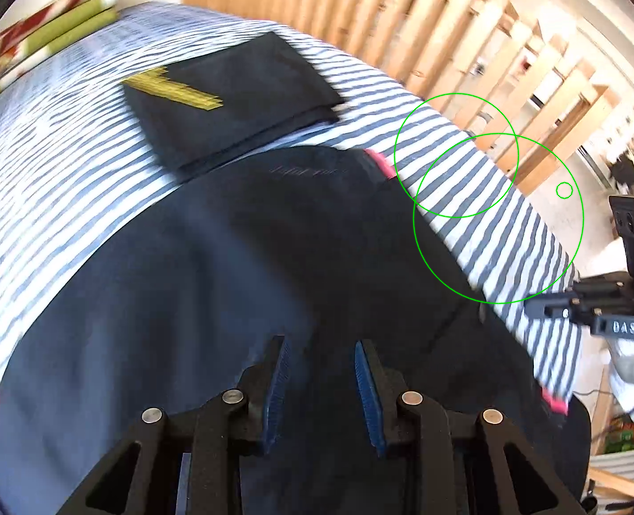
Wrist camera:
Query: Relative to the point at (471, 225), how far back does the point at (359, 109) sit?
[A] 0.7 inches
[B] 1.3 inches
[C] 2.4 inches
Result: C
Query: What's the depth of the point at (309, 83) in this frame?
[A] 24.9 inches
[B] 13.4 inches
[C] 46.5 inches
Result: B
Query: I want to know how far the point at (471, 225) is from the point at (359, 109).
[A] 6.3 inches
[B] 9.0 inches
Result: B
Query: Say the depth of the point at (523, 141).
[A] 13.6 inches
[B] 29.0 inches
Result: A
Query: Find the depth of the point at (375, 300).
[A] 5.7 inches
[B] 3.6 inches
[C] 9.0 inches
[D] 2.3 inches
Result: C
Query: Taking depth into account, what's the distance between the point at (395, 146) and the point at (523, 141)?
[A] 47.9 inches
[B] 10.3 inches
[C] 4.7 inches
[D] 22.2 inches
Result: B
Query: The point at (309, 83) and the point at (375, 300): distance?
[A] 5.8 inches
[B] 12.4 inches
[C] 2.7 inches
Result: B
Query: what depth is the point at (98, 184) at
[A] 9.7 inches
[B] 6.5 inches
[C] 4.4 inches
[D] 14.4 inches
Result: A
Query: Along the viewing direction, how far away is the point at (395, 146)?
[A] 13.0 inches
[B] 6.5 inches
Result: A
